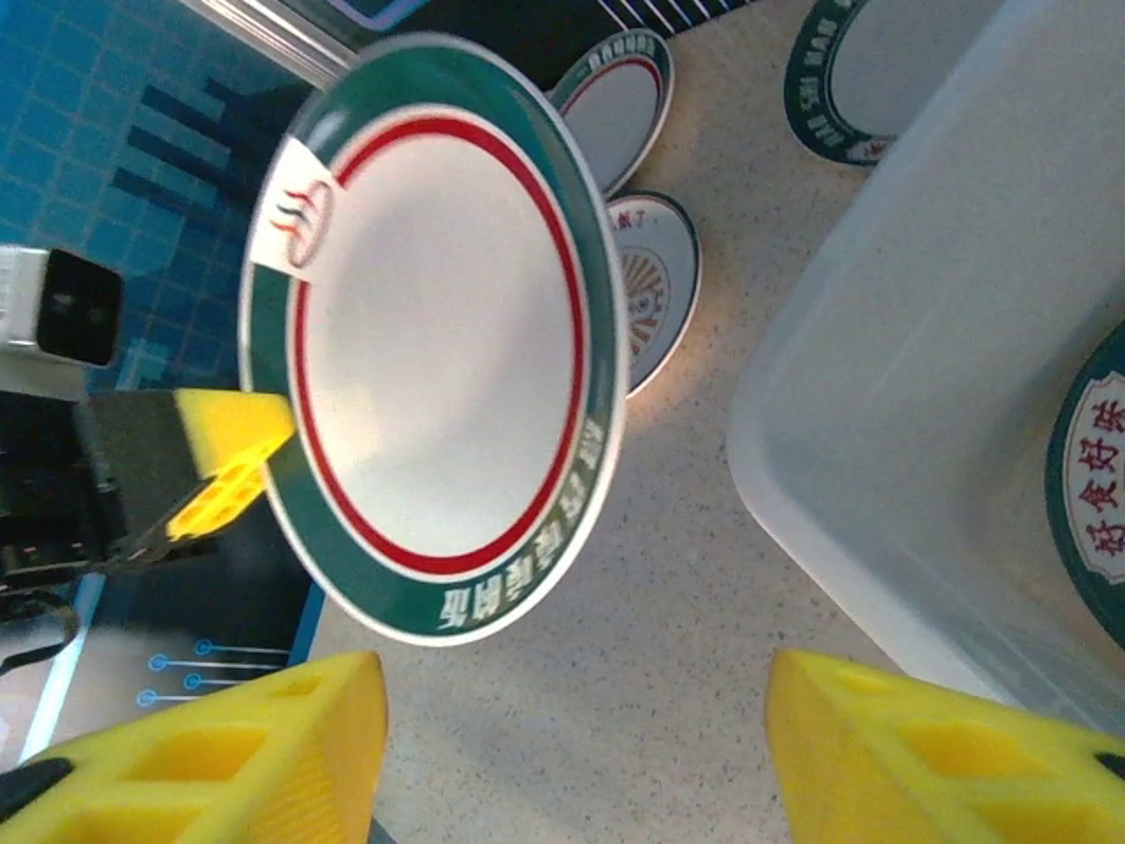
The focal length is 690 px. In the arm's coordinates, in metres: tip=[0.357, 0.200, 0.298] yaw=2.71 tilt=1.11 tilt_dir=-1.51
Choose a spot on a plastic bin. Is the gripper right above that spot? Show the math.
Plastic bin: at (904, 385)
Where the gripper would land: (1058, 730)
Error right in the image: about 0.008 m, ignoring height (the point only appears left of the landing spot because of the viewpoint)
Error up in the image: about 0.106 m
Image right, in the arm's axes = (cos(yaw), sin(yaw)) = (cos(2.71), sin(2.71)) = (-0.908, 0.418)
Image up, in the arm's axes = (-sin(yaw), cos(yaw)) = (-0.418, -0.908)
Move = error right * image right + error up * image up = 0.008 * (-0.908, 0.418) + 0.106 * (-0.418, -0.908) = (-0.052, -0.093) m
Goal = tip + move = (0.357, 0.200) + (-0.052, -0.093) = (0.305, 0.107) m
Length of the move = sqrt((-0.052)^2 + (-0.093)^2) = 0.107 m
Lined up (within 0.02 m)? 0.107 >= 0.02, so no
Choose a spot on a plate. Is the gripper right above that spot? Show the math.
Plate: at (431, 315)
Where the gripper would land: (1058, 730)
Error right in the image: about -0.089 m
Error up in the image: about 0.119 m
Image right, in the arm's axes = (cos(yaw), sin(yaw)) = (cos(2.71), sin(2.71)) = (-0.908, 0.418)
Image up, in the arm's axes = (-sin(yaw), cos(yaw)) = (-0.418, -0.908)
Move = error right * image right + error up * image up = -0.089 * (-0.908, 0.418) + 0.119 * (-0.418, -0.908) = (0.031, -0.145) m
Goal = tip + move = (0.357, 0.200) + (0.031, -0.145) = (0.388, 0.055) m
Length of the move = sqrt(0.031^2 + (-0.145)^2) = 0.148 m
Lined up (within 0.02 m)? 0.148 >= 0.02, so no
